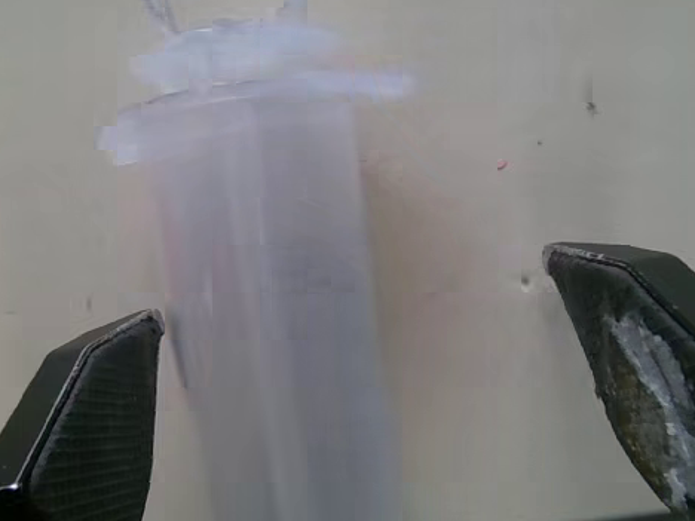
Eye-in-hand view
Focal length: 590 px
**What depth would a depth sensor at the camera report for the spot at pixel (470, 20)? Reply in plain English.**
Somewhere near 11.3 centimeters.

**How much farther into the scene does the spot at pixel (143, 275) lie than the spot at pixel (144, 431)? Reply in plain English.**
3.0 centimeters.

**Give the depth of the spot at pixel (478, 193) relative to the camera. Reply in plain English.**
Roughly 11.6 centimeters.

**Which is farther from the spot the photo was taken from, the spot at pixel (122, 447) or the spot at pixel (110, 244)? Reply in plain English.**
I'd go with the spot at pixel (110, 244).

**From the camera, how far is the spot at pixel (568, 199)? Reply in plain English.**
Around 11.7 centimeters.

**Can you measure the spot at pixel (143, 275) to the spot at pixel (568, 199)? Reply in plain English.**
About 8.3 centimeters apart.

